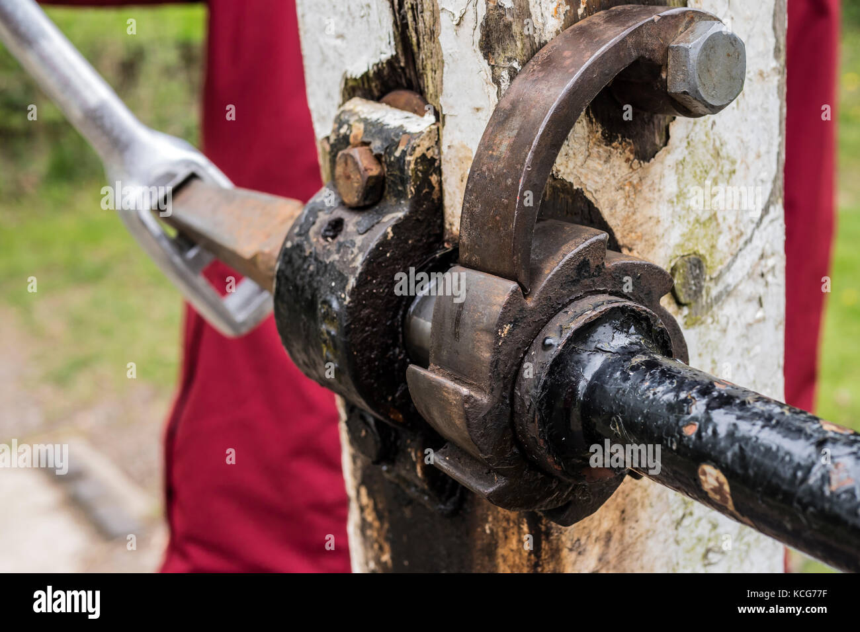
(1) Distance, the curved metal pawl seen at <550, 123> to the spot at <467, 30>? A rough figure will do. Use a full sentence.
Solution: Taking depth into account, the curved metal pawl seen at <550, 123> and the spot at <467, 30> are 6 cm apart.
(2) How far is the curved metal pawl from me, looking through this camera? A rough figure will do. Use a full sentence.
Solution: The camera sees the curved metal pawl at a depth of 41 cm.
(3) How much further away from here is the spot at <724, 218> than the metal nut seen at <706, 68>? A rough figure will do. Use a full sentence.
Solution: Taking the metal nut seen at <706, 68> as the reference, the spot at <724, 218> is farther away by 7 cm.
(4) How far is the spot at <729, 179> located from the metal nut seen at <706, 68>? A rough figure will do. Use a full sentence.
Solution: The Euclidean distance from the spot at <729, 179> to the metal nut seen at <706, 68> measures 8 cm.
(5) What's the z-distance of the spot at <323, 230> from the camera? A rough figure will do. Use a full sentence.
Solution: In this image, the depth of the spot at <323, 230> is roughly 50 cm.
(6) Please tell me the depth of the spot at <729, 179> as seen from the camera. A rough figure will do. Use a full sentence.
Solution: Along the camera's viewing axis, the spot at <729, 179> is 50 cm out.
(7) what depth is the spot at <467, 30> at
A rough figure will do. Tell me briefly.
Solution: The spot at <467, 30> is at a depth of 46 cm.
